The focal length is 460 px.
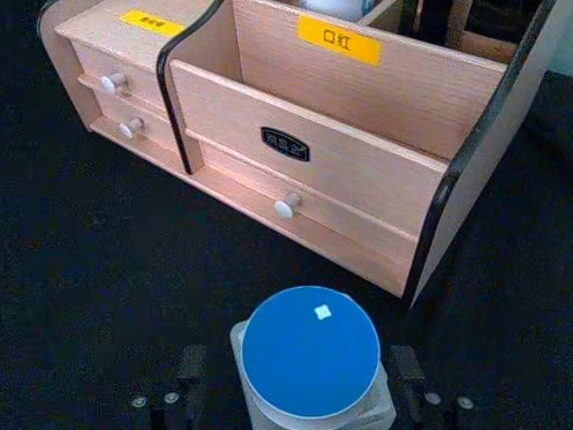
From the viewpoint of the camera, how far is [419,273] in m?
0.21

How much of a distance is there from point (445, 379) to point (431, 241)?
0.243 ft

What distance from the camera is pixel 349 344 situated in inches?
6.35

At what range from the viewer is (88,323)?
0.25 metres

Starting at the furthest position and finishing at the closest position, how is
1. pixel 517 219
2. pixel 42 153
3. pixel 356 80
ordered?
pixel 42 153 > pixel 517 219 > pixel 356 80

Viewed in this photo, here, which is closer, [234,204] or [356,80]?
[356,80]

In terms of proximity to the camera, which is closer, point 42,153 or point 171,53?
point 171,53

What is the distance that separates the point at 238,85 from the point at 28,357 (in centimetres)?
18.1

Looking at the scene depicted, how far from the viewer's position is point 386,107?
0.25m

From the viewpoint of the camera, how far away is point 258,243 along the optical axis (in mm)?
276

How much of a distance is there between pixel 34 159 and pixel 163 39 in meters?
0.15

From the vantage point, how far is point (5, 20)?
1.597 feet

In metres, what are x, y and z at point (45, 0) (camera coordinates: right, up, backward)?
(-0.278, 0.248, -0.514)

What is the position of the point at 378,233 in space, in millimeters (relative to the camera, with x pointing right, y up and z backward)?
(48, -10, -238)

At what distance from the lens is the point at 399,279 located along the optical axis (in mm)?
243

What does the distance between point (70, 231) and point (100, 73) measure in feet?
0.36

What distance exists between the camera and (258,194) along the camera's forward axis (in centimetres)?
29.1

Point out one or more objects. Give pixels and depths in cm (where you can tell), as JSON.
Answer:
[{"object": "watermelon frost", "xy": [310, 353]}, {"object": "small dark stick", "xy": [427, 1], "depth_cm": 21.9}]
